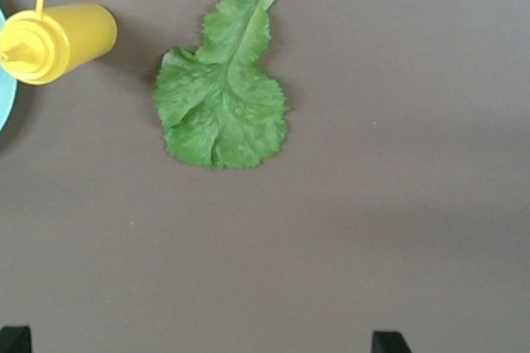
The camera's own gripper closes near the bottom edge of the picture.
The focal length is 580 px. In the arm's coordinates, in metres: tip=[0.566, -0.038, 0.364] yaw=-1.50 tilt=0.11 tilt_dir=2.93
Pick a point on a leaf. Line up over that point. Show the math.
Leaf: pixel (222, 108)
Spot straight below the gripper: (240, 112)
Error right in the picture ≈ -0.016 m
Error up in the picture ≈ 0.004 m
Picture right, in the arm's axes = (cos(yaw), sin(yaw)) = (cos(-1.50), sin(-1.50)) = (0.071, -0.997)
Picture up, in the arm's axes = (-sin(yaw), cos(yaw)) = (0.997, 0.071)
Move = error right · picture right + error up · picture up = -0.016 · (0.071, -0.997) + 0.004 · (0.997, 0.071) = (0.003, 0.016) m
Goal = tip + move = (0.566, -0.038) + (0.003, 0.016) = (0.569, -0.022) m
Distance to move = √(0.003² + 0.016²) = 0.016 m
Already lined up (within 0.02 m)? 0.016 < 0.02, so yes
